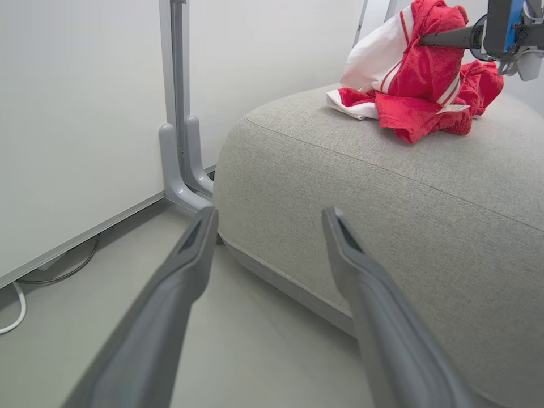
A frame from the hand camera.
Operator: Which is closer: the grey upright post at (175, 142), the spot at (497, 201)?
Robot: The spot at (497, 201)
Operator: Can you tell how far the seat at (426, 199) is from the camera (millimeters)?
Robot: 291 millimeters
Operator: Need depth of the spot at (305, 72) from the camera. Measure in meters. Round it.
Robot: 1.01 meters
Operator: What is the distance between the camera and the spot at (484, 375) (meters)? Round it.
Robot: 0.31 meters
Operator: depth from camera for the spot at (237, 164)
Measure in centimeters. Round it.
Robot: 42 centimeters
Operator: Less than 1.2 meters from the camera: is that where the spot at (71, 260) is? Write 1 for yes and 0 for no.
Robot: 1
